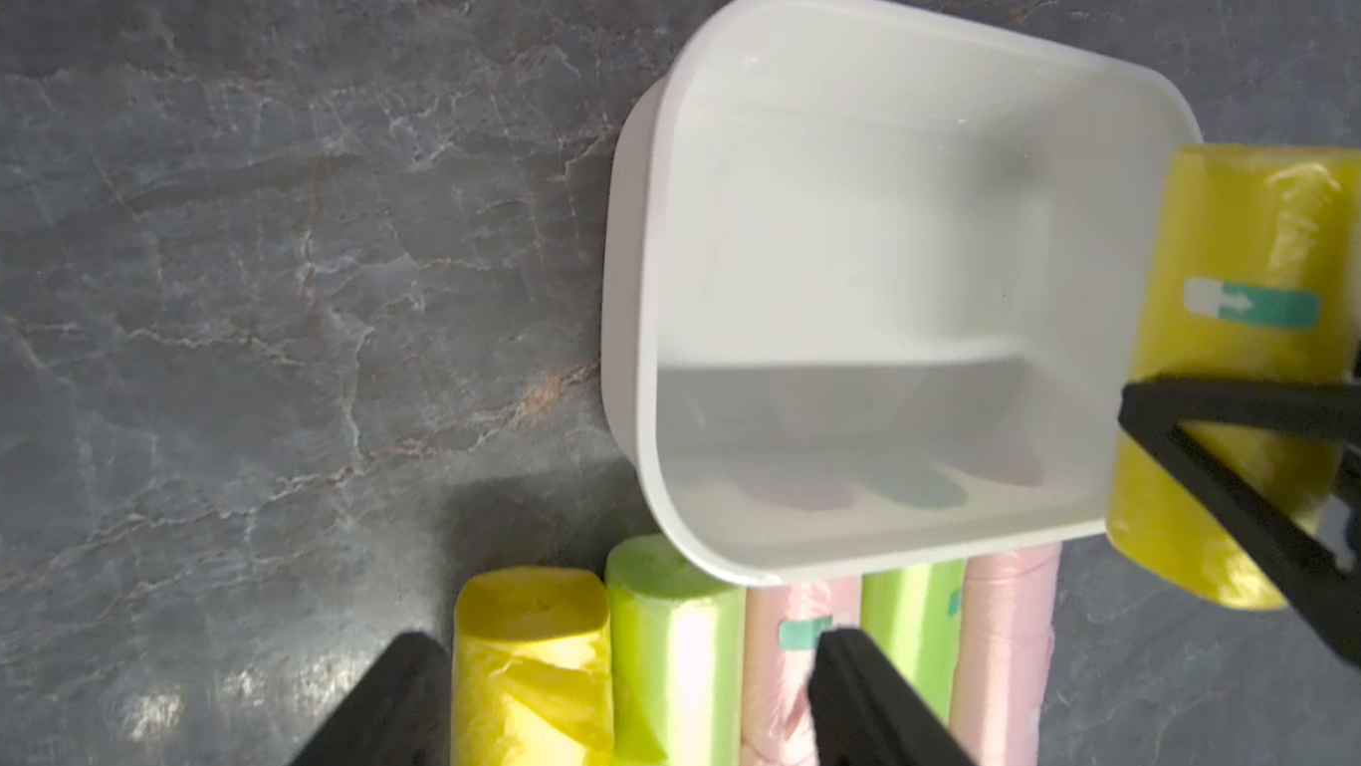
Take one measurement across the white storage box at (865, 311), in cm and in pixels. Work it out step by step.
True span: about 16.8 cm
Edges: (799, 580), (939, 15)
Span in pixels = sqrt((939 - 799)^2 + (580 - 15)^2) = 582 px
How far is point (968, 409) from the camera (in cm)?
31.1
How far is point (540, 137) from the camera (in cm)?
23.0
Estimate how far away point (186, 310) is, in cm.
19.5
